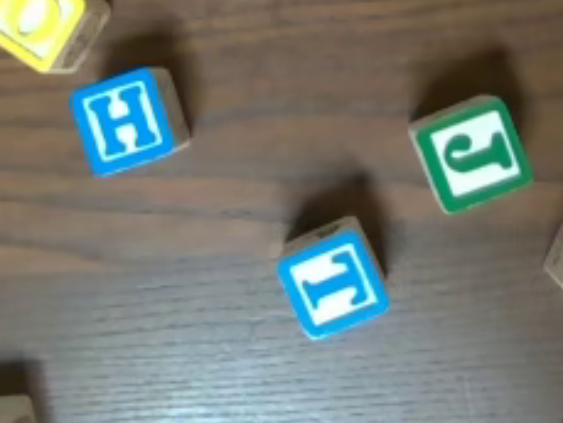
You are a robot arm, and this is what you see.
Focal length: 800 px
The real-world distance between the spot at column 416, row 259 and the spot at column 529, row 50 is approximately 84 mm.
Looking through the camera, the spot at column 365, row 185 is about 295 mm away.
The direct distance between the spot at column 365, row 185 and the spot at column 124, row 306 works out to 104 mm.
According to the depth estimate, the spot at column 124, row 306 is 311 mm from the camera.
